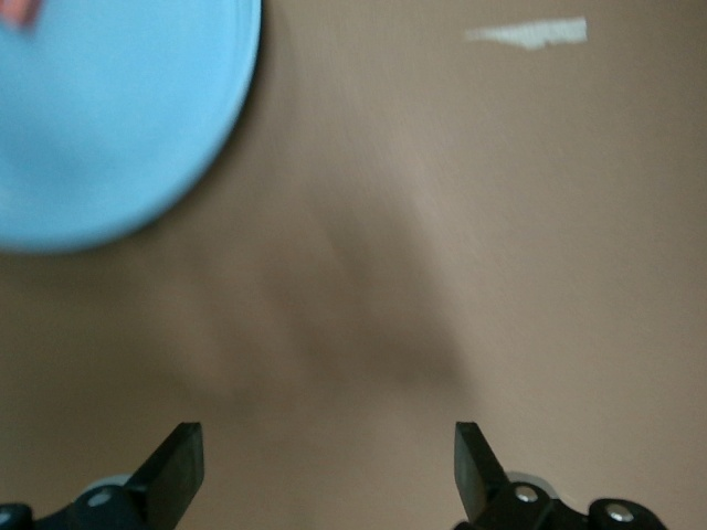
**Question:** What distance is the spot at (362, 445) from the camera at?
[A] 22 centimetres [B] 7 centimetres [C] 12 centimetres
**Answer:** [A] 22 centimetres

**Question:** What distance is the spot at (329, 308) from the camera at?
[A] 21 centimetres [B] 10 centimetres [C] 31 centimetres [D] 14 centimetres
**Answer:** [A] 21 centimetres

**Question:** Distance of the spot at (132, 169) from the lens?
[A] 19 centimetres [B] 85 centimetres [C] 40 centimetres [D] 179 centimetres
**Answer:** [A] 19 centimetres

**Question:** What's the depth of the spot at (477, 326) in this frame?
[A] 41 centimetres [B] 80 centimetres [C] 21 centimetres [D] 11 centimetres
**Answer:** [C] 21 centimetres

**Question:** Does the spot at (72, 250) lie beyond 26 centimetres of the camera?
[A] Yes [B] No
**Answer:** [B] No

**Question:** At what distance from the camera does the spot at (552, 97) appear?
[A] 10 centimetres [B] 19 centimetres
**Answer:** [B] 19 centimetres

